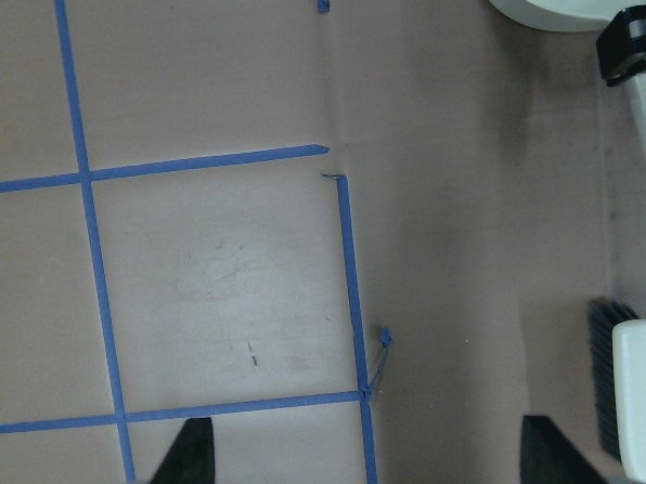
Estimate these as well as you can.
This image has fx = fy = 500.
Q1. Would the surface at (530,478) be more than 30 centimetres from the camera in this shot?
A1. No.

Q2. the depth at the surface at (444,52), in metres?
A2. Approx. 0.455 metres.

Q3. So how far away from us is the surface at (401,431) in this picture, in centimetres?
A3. Approx. 48.5 centimetres.

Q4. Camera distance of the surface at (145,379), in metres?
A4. Approx. 0.493 metres.

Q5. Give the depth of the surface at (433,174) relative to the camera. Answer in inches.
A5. Approx. 18.3 inches.

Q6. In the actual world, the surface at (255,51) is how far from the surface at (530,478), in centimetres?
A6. Approx. 42.2 centimetres.

